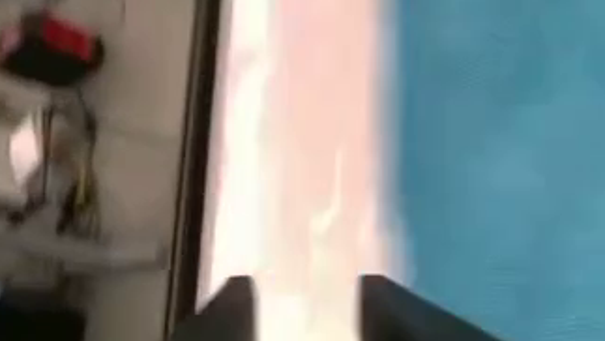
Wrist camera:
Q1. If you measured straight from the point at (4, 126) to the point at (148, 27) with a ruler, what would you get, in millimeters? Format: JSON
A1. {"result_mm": 1085}

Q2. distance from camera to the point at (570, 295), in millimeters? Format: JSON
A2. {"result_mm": 285}

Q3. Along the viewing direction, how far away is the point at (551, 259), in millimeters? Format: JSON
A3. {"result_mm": 295}

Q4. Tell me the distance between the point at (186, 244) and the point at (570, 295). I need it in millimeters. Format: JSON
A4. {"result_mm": 307}

